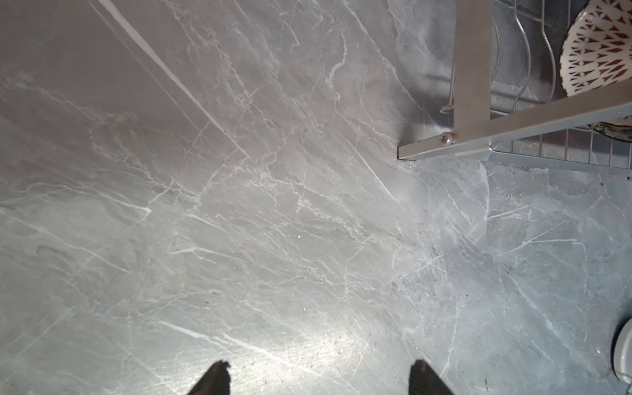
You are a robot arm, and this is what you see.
Operator: What is the true 3D distance from pixel 436,289 to pixel 131,22?
Options: 0.297 m | 2.369 m | 0.593 m | 1.185 m
Robot: 0.297 m
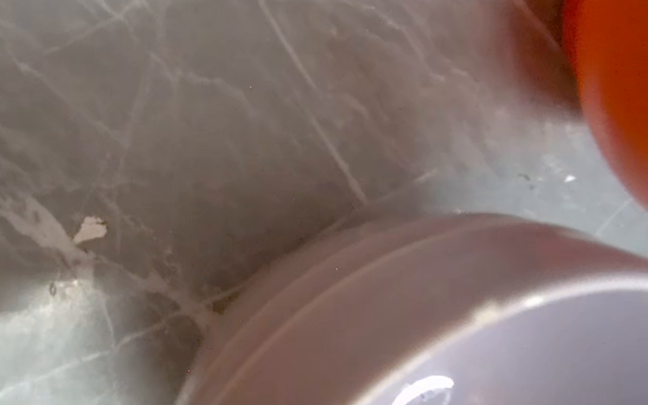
Operator: What is the true 3D distance from pixel 137,266 to pixel 125,271? Answer in meters.
Robot: 0.003 m.
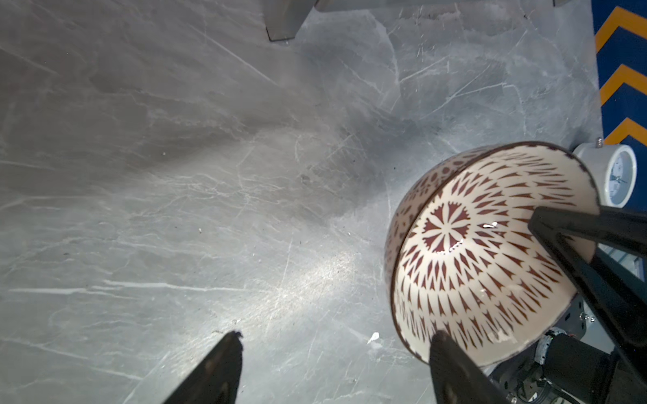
Operator: What is the true 3D distance from pixel 610,336 to pixel 320,5?
Options: 0.104 m | 0.049 m | 0.223 m | 0.023 m
Robot: 0.223 m
